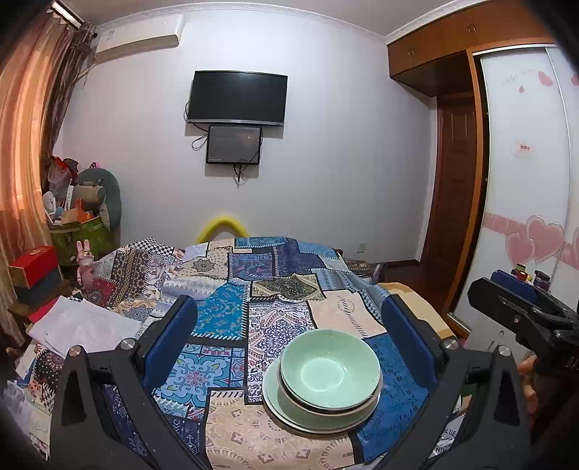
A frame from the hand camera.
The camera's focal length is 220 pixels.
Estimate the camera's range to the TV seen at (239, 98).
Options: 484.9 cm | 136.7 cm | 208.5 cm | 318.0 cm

136.7 cm

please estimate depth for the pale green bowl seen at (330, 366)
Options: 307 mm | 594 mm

307 mm

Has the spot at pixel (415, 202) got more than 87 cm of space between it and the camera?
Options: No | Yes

Yes

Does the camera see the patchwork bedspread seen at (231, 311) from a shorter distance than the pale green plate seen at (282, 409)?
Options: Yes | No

No

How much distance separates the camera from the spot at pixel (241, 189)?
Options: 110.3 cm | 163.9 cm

163.9 cm

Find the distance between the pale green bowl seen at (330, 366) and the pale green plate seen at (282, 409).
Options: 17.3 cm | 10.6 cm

10.6 cm

